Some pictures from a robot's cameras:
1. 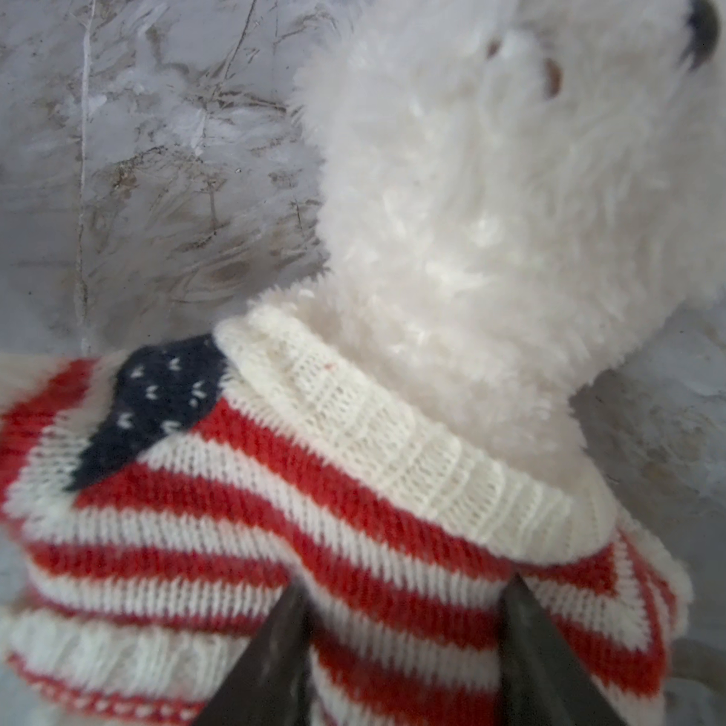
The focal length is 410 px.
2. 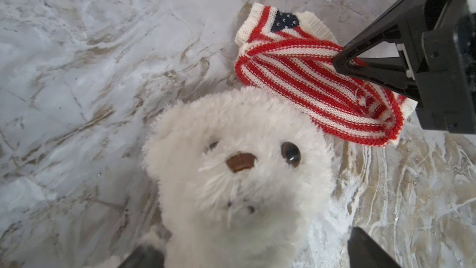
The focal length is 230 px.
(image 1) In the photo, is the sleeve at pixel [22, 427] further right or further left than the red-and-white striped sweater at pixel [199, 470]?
left
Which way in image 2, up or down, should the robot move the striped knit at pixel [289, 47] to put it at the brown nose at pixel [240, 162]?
down
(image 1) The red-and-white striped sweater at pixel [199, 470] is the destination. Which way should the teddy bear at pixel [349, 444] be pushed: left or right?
left
